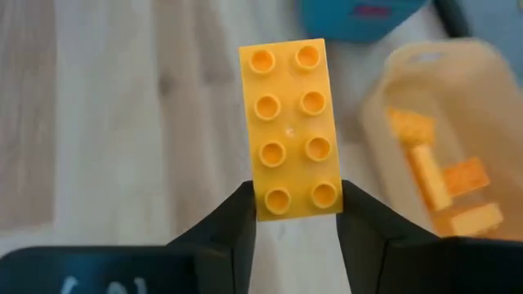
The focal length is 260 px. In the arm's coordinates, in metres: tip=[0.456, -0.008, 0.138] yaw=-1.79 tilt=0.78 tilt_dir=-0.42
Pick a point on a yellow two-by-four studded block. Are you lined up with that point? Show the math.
Yellow two-by-four studded block: at (290, 122)
Spot straight below the gripper: (290, 192)
Error right in the image ≈ -0.007 m
Error up in the image ≈ 0.019 m
Image right, in the arm's axes = (cos(yaw), sin(yaw)) = (cos(-1.79), sin(-1.79)) = (-0.217, -0.976)
Image up, in the arm's axes = (-sin(yaw), cos(yaw)) = (0.976, -0.217)
Move = error right × image right + error up × image up = -0.007 × (-0.217, -0.976) + 0.019 × (0.976, -0.217) = (0.020, 0.003) m
Goal = tip + move = (0.456, -0.008) + (0.020, 0.003) = (0.476, -0.005) m
Distance to move = √(0.020² + 0.003²) = 0.02022 m
Lined up (within 0.02 m)? 0.02022 ≥ 0.02, so no
